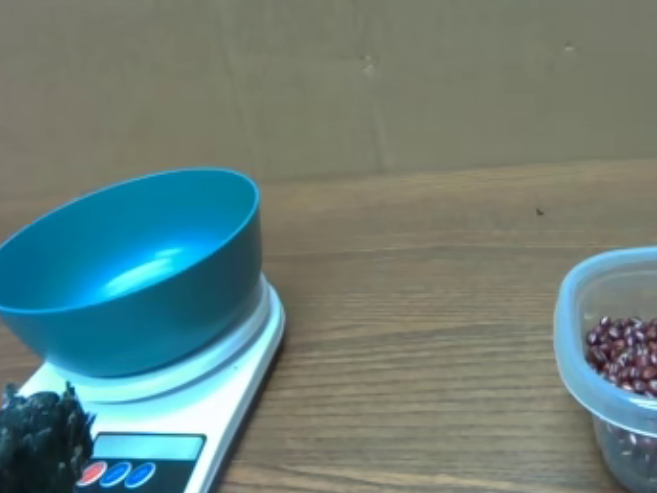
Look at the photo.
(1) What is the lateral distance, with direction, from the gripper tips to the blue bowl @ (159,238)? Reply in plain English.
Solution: To line the gripper up with the blue bowl, it needs to move 17.4 cm to the left.
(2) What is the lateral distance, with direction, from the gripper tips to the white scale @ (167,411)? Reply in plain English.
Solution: To line the gripper up with the white scale, it needs to move 12.8 cm to the left.
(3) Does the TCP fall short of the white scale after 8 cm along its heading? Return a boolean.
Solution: True
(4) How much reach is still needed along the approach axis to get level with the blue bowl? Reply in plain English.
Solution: Counting only the direction the gripper points, the blue bowl is ahead of the jaw tips by 32.5 cm.
